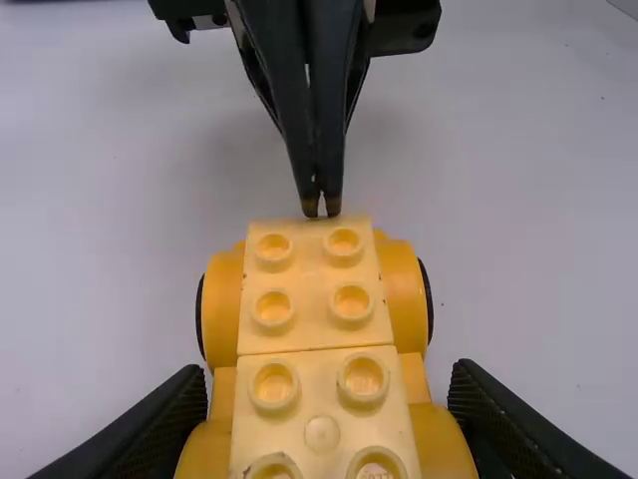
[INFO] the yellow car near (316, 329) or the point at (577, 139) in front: yellow car near (316, 329)
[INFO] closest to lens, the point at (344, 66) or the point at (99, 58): point at (344, 66)
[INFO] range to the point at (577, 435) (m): 0.102
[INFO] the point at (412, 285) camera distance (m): 0.096
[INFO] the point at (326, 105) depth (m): 0.088
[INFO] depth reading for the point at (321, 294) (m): 0.085
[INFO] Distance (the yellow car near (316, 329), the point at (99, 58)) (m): 0.270
